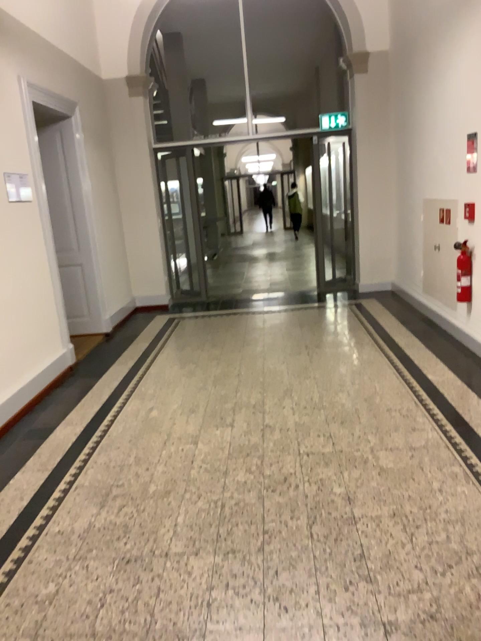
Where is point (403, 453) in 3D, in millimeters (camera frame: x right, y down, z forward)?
(879, 750, 2885)

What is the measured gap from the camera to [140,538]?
2.37 meters

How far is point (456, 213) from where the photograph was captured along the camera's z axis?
15.8ft

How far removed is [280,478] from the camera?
2.76 meters

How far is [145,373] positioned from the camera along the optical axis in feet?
15.1

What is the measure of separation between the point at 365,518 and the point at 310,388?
1.70m

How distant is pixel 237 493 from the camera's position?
267 cm

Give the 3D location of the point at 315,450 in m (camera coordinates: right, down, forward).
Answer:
(0.43, 0.77, 3.00)

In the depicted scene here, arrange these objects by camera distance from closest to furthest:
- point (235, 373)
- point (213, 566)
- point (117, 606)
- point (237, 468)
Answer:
1. point (117, 606)
2. point (213, 566)
3. point (237, 468)
4. point (235, 373)

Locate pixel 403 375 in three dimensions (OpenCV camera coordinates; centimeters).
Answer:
(125, 47, 411)

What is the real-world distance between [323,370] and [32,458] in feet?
7.49

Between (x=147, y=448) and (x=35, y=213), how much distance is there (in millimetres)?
2204

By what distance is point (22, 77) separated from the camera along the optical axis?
4.36 meters

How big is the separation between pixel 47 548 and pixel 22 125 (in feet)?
10.7

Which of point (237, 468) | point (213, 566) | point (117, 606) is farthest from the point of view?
point (237, 468)

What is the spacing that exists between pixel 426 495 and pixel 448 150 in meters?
3.34

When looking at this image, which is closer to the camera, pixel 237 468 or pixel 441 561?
pixel 441 561

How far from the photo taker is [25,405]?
13.2 ft

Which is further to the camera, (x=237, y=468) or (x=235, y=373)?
(x=235, y=373)

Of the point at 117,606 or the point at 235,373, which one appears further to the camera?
the point at 235,373

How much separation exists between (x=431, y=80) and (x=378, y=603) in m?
4.52

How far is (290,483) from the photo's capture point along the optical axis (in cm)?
270

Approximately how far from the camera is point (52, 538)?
7.95 ft
